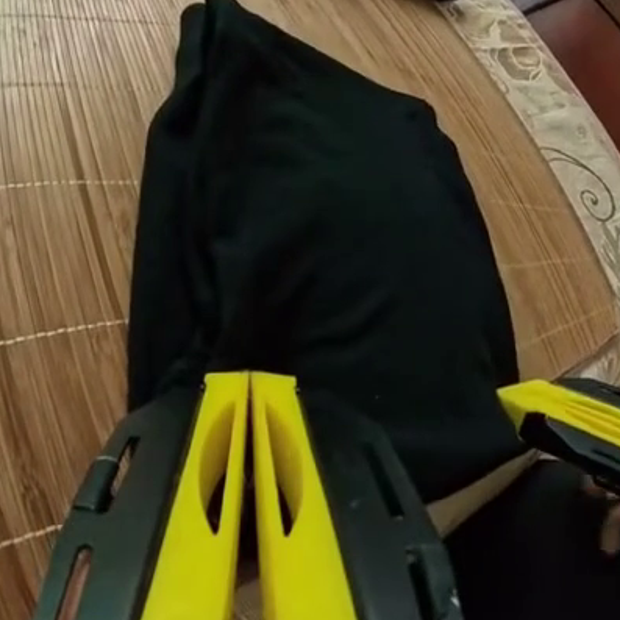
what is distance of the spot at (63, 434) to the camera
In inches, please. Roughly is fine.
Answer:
5in
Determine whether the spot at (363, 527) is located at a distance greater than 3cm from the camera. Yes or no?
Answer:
Yes
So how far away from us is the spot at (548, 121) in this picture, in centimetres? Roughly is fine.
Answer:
66cm
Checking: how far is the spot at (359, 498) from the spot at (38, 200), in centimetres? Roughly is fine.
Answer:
17cm
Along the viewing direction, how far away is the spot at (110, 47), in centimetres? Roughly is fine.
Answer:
23cm
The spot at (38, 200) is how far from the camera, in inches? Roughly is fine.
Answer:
7in
